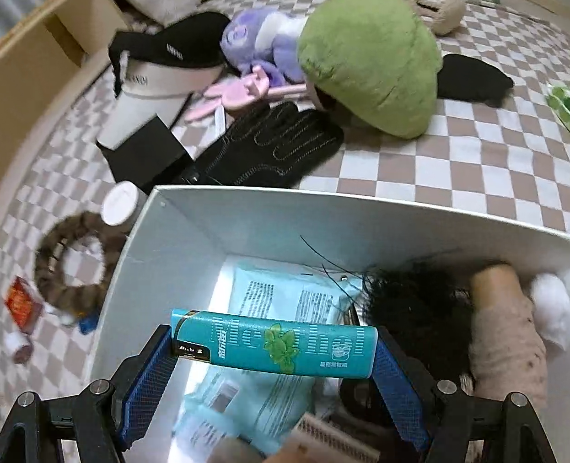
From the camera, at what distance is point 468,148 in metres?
0.26

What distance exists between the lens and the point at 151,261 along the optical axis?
17.8cm

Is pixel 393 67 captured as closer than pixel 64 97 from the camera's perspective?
Yes

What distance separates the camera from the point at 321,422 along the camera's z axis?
13.6 centimetres

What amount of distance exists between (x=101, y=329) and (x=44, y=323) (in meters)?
0.28

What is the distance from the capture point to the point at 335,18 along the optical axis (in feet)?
0.64

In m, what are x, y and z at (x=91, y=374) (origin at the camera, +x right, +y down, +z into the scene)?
(-0.118, 0.085, 0.127)

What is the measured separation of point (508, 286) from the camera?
0.13 m

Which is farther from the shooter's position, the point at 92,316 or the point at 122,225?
the point at 92,316

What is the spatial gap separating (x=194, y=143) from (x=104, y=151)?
0.489 ft

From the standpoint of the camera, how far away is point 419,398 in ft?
0.21

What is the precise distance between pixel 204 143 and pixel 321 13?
22.7 cm

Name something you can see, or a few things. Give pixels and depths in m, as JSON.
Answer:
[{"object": "teal lighter", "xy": [274, 346], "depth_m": 0.099}, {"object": "light blue packet", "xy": [283, 301], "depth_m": 0.204}, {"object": "checkered bed sheet", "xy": [475, 155], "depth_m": 0.254}, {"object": "green plush", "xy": [368, 61], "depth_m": 0.199}]

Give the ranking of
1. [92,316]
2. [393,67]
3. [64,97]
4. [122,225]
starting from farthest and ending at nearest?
[64,97], [92,316], [122,225], [393,67]

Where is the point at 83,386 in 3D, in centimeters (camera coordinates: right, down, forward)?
(-23.9, 18.0, 23.4)

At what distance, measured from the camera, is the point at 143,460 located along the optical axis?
0.517 ft

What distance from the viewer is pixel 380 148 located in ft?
0.94

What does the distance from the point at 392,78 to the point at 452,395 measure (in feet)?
0.78
